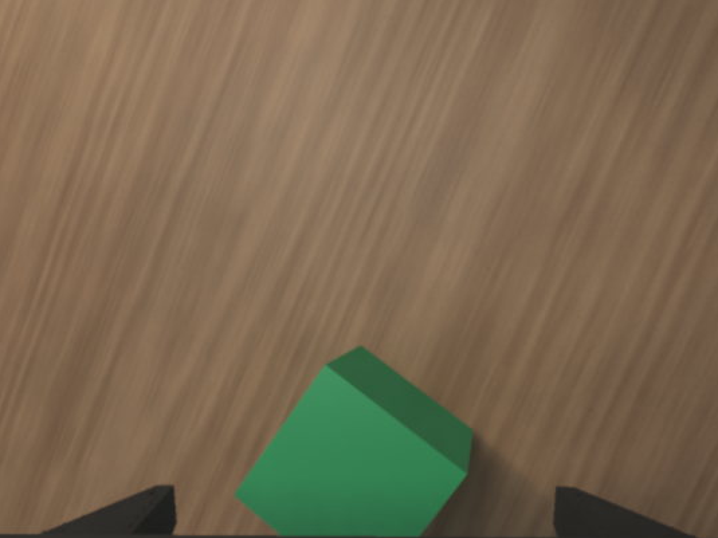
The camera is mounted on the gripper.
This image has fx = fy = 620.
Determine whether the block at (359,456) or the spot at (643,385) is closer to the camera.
The block at (359,456).
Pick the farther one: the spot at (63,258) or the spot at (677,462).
The spot at (63,258).
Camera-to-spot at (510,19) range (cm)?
Around 19.6cm.
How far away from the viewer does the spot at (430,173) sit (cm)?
Around 20.1cm.
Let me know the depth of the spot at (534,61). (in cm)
Around 19.4cm.
